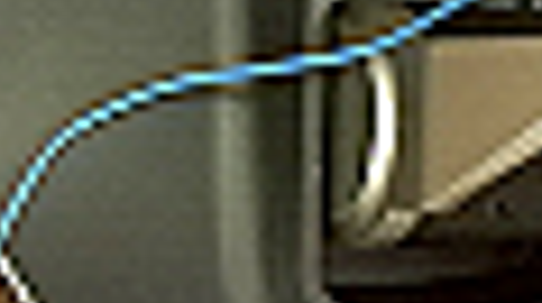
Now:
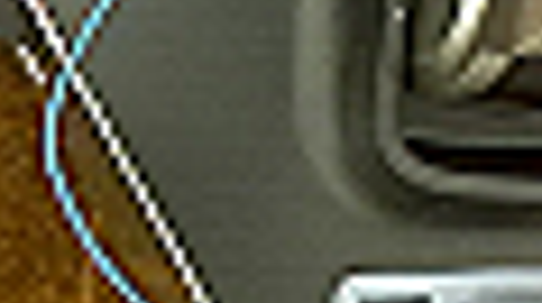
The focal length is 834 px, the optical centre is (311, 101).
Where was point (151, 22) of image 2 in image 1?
[75, 198]
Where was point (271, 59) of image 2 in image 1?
[193, 224]
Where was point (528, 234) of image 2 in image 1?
out of view
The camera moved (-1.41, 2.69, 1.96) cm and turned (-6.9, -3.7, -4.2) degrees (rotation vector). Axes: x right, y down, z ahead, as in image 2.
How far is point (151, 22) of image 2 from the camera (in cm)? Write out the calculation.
In image 1: (75, 198)
Lens distortion: small
With the camera's turn undone = (75, 198) rotated by (6.9, 3.7, 4.2) degrees = (131, 81)
Shift in y = 81 - 22 = 59 px
Pixels from centre = 81 - 101 = -20 px
Depth = (focal length * move down - pixels from centre * move ahead) / shift = (834 * 2.69 - (-20) * 1.96) / 59 = (2243.46 - (-39.2)) / 59 = 2282.66 / 59 = 38.7 cm
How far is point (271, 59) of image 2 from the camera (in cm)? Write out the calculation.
In image 1: (193, 224)
Lens distortion: small
With the camera's turn undone = (193, 224) rotated by (6.9, 3.7, 4.2) degrees = (244, 115)
Shift in y = 115 - 59 = 56 px
Pixels from centre = 115 - 101 = 14 px
Depth = (focal length * move down - pixels from centre * move ahead) / shift = (834 * 2.69 - 14 * 1.96) / 56 = (2243.46 - 27.44) / 56 = 2216.02 / 56 = 39.6 cm
